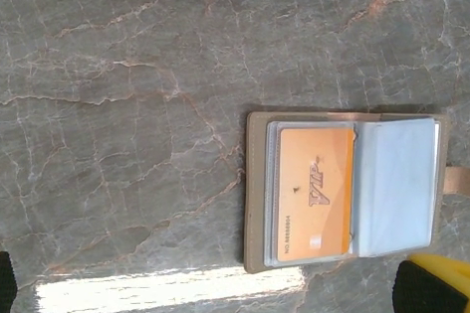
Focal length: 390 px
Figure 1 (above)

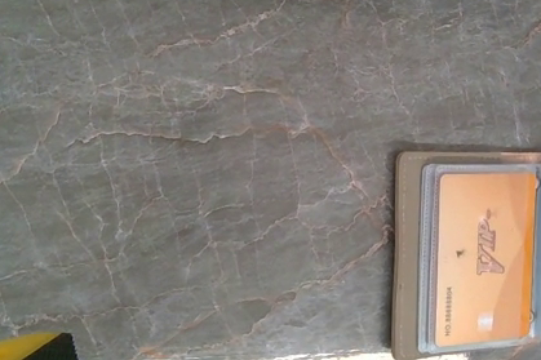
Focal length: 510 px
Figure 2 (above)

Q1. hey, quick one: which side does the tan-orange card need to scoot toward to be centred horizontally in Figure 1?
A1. Left

